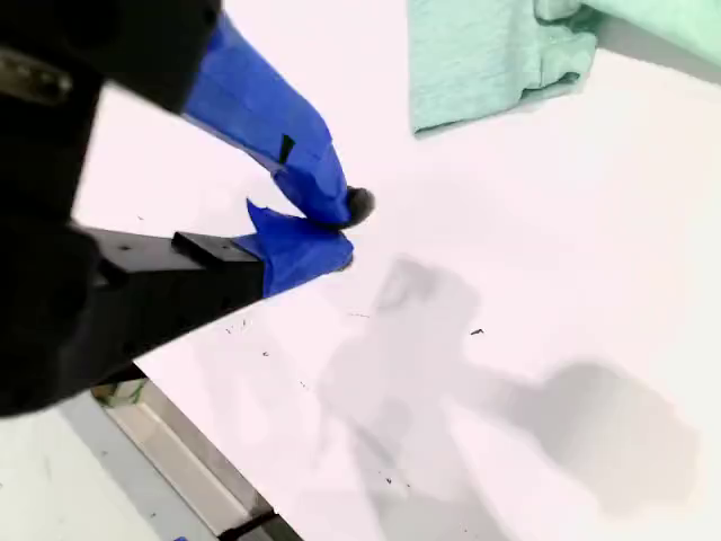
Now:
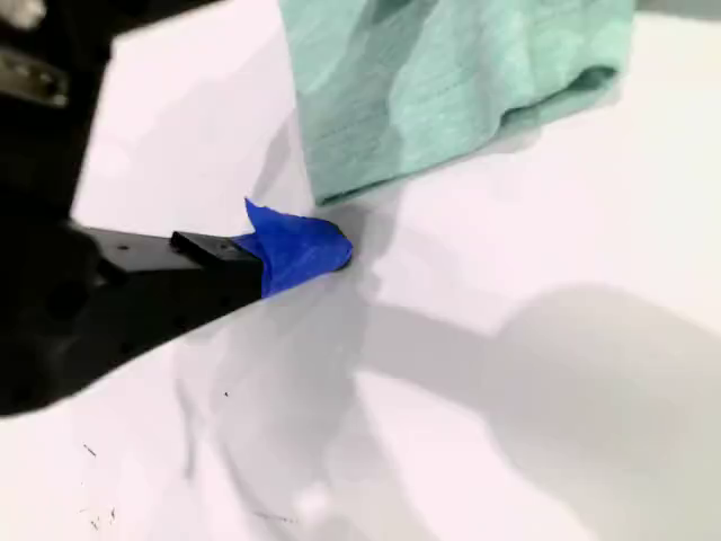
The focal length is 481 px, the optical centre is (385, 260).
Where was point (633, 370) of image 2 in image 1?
[565, 236]
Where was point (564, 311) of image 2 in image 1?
[536, 206]
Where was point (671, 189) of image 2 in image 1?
[601, 142]
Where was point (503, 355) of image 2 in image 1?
[497, 231]
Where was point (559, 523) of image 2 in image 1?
[513, 315]
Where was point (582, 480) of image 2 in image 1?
[529, 293]
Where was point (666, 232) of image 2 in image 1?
[595, 165]
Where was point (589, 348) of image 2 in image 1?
[545, 226]
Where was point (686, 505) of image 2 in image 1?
[577, 300]
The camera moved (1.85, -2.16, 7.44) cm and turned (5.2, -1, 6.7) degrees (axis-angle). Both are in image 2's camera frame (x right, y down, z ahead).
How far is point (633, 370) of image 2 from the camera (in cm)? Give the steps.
Same point in image 1: (565, 236)
Lens distortion: too large to triangulate
Depth ~ 8.4 cm
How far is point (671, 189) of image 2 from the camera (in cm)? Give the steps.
Same point in image 1: (601, 142)
Lens distortion: too large to triangulate
Depth ~ 8.2 cm
